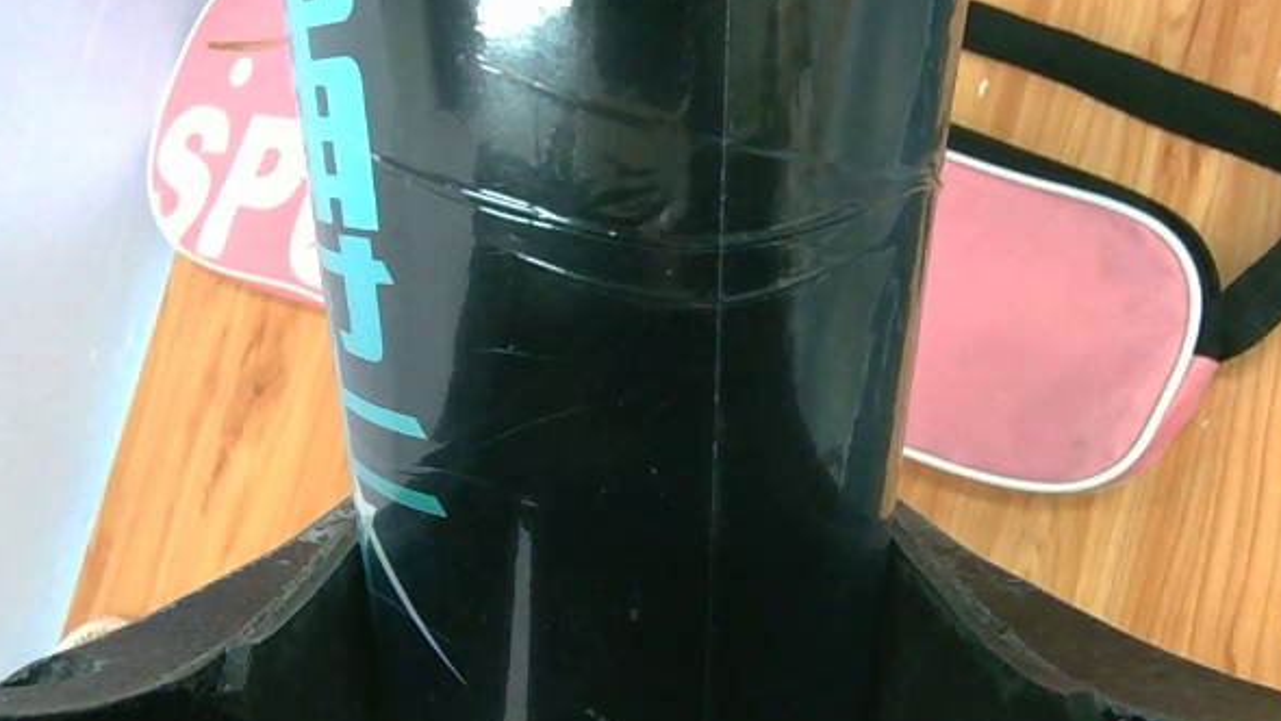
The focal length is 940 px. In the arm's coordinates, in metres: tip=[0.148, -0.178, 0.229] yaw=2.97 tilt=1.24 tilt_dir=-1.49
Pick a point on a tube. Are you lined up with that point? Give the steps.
Tube: at (628, 35)
Going straight down, the gripper lands at: (1008, 571)
Gap right in the image ≈ 0.050 m, ignoring height (the point only appears left of the landing spot because of the viewpoint)
Gap up in the image ≈ 0.022 m
Image right, in the arm's axes = (cos(yaw), sin(yaw)) = (cos(2.97), sin(2.97)) = (-0.985, 0.171)
Image up, in the arm's axes = (-sin(yaw), cos(yaw)) = (-0.171, -0.985)
Move = gap right * image right + gap up * image up = 0.050 * (-0.985, 0.171) + 0.022 * (-0.171, -0.985) = (-0.053, -0.013) m
Target = tip + move = (0.148, -0.178) + (-0.053, -0.013) = (0.095, -0.191) m
Length of the move = sqrt((-0.053)^2 + (-0.013)^2) = 0.055 m
Lined up (within 0.02 m)? 0.055 >= 0.02, so no
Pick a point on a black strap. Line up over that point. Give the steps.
Black strap: at (1171, 100)
Going straight down, the gripper lands at: (1008, 571)
Gap right in the image ≈ 0.070 m
Gap up in the image ≈ 0.154 m
Image right, in the arm's axes = (cos(yaw), sin(yaw)) = (cos(2.97), sin(2.97)) = (-0.985, 0.171)
Image up, in the arm's axes = (-sin(yaw), cos(yaw)) = (-0.171, -0.985)
Move = gap right * image right + gap up * image up = 0.070 * (-0.985, 0.171) + 0.154 * (-0.171, -0.985) = (-0.095, -0.140) m
Target = tip + move = (0.148, -0.178) + (-0.095, -0.140) = (0.053, -0.318) m
Length of the move = sqrt((-0.095)^2 + (-0.140)^2) = 0.169 m
Lined up before moving (within 0.02 m)? 0.169 >= 0.02, so no
